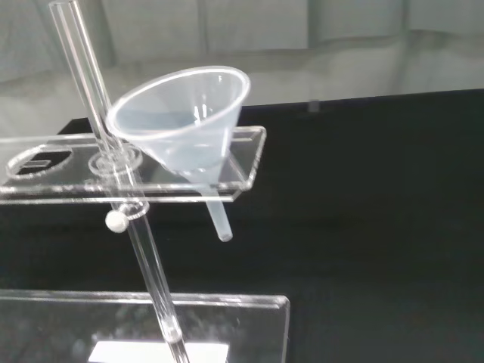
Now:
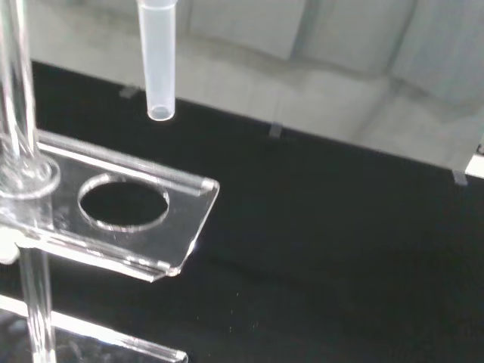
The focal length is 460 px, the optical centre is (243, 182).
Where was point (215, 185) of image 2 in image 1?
[261, 128]
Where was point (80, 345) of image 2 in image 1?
[196, 311]
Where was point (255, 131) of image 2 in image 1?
[294, 115]
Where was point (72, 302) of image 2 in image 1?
[179, 284]
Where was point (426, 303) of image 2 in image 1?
out of view
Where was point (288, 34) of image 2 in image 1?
[299, 25]
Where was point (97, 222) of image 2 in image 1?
[180, 172]
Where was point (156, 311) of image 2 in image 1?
[251, 274]
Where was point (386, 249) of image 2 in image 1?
[445, 174]
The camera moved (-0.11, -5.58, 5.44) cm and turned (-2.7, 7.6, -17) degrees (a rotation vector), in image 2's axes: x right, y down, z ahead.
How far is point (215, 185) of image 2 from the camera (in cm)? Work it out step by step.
Match in image 1: (261, 128)
Lens distortion: small
With the camera's turn undone = (261, 128) rotated by (2.7, -7.6, 17) degrees = (219, 105)
Parallax in y = 105 - 185 = -80 px
Pixels from centre = 105 - 182 = -77 px
Depth = (focal length · move down - pixels from centre · move ahead) / parallax = (460 · (-5.58) - (-77) · 5.44) / (-80) = (-2566.8 - (-418.88)) / (-80) = -2147.92 / (-80) = 26.8 cm
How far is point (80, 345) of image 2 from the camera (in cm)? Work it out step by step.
Match in image 1: (196, 311)
Lens distortion: small
With the camera's turn undone = (196, 311) rotated by (2.7, -7.6, 17) degrees = (101, 263)
Parallax in y = 263 - 345 = -82 px
Pixels from centre = 263 - 182 = 81 px
Depth = (focal length · move down - pixels from centre · move ahead) / parallax = (460 · (-5.58) - 81 · 5.44) / (-82) = (-2566.8 - 440.64) / (-82) = -3007.44 / (-82) = 36.7 cm
